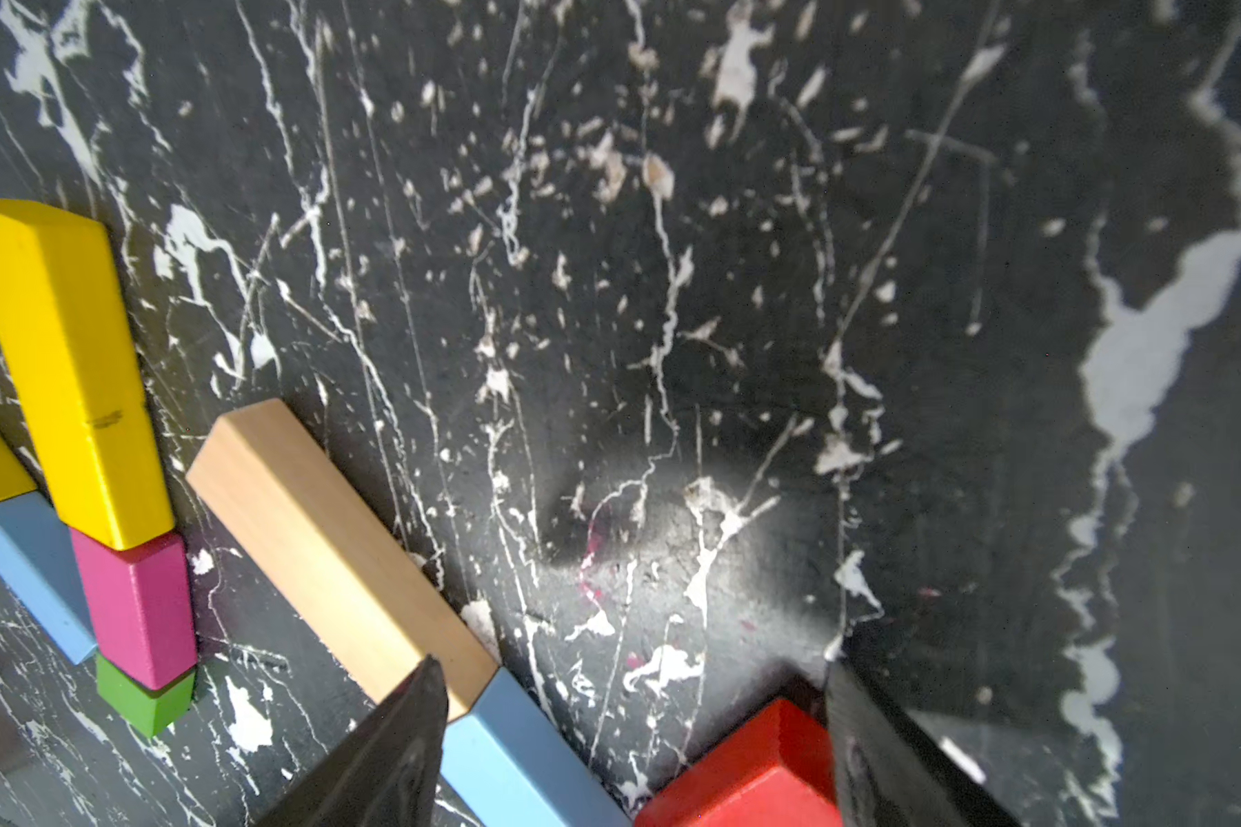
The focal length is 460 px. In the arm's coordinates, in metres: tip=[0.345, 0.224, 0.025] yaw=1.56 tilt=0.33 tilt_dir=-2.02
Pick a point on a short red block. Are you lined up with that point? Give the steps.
Short red block: at (135, 584)
Spot straight below the gripper: (658, 635)
Error right in the picture: about -0.170 m
Error up in the picture: about -0.017 m (measured parallel to the ground, though from here the point appears above the landing spot)
Picture right, in the arm's axes = (cos(yaw), sin(yaw)) = (cos(1.56), sin(1.56)) = (0.011, 1.000)
Picture up, in the arm's axes = (-sin(yaw), cos(yaw)) = (-1.000, 0.011)
Move = error right * picture right + error up * picture up = -0.170 * (0.011, 1.000) + (-0.017) * (-1.000, 0.011) = (0.015, -0.170) m
New position = tip + move = (0.345, 0.224) + (0.015, -0.170) = (0.360, 0.054) m
Distance to move = sqrt(0.015^2 + (-0.170)^2) = 0.171 m
Lined up (within 0.02 m)? 0.171 >= 0.02, so no
